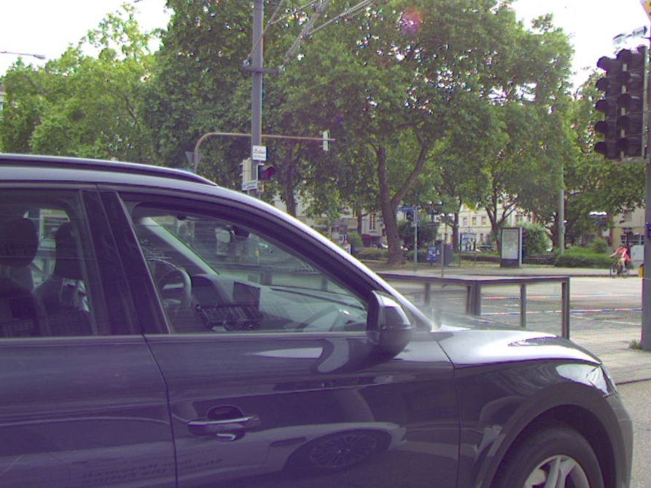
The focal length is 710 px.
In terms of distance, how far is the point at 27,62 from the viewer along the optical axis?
61564 millimetres

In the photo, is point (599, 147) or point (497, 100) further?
point (497, 100)

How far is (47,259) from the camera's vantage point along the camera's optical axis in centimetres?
200

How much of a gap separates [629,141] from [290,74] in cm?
2943

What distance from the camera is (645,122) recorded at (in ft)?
31.0

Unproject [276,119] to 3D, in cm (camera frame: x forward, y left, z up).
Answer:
(4113, 296, 696)

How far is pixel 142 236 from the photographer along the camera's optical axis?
132 inches

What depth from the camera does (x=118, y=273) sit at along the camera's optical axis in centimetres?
200

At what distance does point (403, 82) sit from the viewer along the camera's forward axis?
130ft

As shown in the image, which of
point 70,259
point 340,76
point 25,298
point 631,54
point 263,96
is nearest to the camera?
point 70,259

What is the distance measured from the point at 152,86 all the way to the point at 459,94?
18110mm

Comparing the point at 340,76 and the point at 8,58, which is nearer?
the point at 340,76

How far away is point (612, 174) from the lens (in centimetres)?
7547

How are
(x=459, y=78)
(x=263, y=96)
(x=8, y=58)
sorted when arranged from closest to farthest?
1. (x=459, y=78)
2. (x=263, y=96)
3. (x=8, y=58)

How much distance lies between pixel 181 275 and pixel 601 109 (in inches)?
308

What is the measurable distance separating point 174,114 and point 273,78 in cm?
1144

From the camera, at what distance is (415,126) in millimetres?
44983

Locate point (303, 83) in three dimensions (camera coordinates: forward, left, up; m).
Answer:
(36.12, 1.17, 7.85)

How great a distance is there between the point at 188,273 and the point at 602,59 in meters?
7.98

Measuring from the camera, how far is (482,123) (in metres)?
37.3

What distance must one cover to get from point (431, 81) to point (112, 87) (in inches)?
1030

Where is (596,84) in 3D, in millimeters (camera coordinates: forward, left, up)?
(9855, -3509, 2024)

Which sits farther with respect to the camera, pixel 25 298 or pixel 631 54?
pixel 631 54
